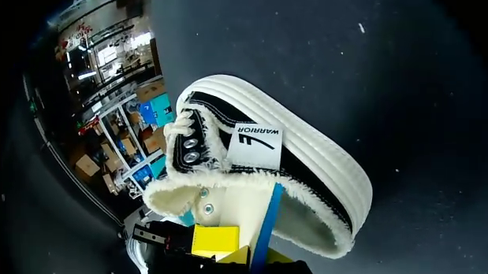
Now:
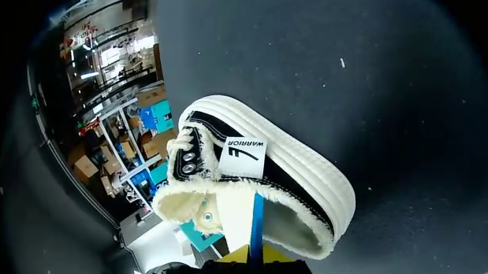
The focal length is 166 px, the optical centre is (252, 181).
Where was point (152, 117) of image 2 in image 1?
[152, 112]
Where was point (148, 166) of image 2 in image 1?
[150, 161]
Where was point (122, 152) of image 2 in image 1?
[123, 149]
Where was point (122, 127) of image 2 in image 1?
[122, 123]
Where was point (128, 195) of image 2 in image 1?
[131, 192]
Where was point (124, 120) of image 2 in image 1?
[123, 117]
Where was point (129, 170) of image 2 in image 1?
[131, 166]
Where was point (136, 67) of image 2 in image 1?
[134, 64]
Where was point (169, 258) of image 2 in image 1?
hidden
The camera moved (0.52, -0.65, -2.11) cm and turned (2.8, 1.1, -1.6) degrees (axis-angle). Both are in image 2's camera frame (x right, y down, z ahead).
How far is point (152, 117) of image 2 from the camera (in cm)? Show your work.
Match in image 1: (152, 112)
Lens distortion: too large to triangulate
Depth ≈ 115.7 cm
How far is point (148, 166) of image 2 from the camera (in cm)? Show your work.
Match in image 1: (150, 161)
Lens distortion: too large to triangulate
Depth ≈ 246.4 cm
